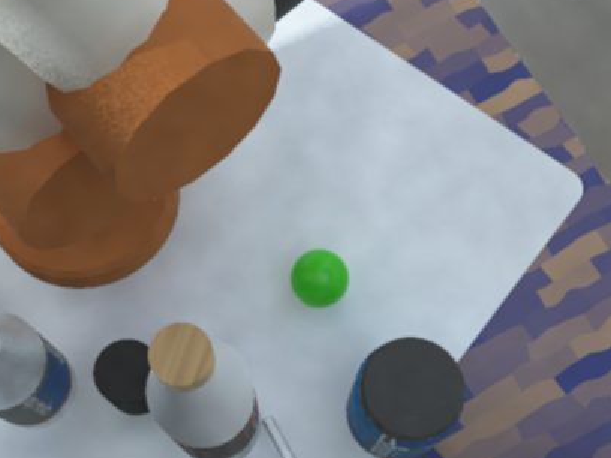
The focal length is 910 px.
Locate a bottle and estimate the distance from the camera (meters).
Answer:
[202, 395], 0.446 meters

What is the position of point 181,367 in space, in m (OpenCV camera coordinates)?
(-0.057, 0.064, 0.413)

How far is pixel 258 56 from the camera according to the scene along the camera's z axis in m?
0.459

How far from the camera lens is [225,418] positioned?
1.582 feet

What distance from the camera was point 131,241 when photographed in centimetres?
64.1

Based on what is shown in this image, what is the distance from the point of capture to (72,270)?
2.076 ft

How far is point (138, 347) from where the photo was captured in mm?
599

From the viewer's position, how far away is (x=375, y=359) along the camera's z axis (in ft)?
1.782

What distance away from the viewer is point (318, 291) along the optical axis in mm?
628

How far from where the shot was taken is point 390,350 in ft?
1.789
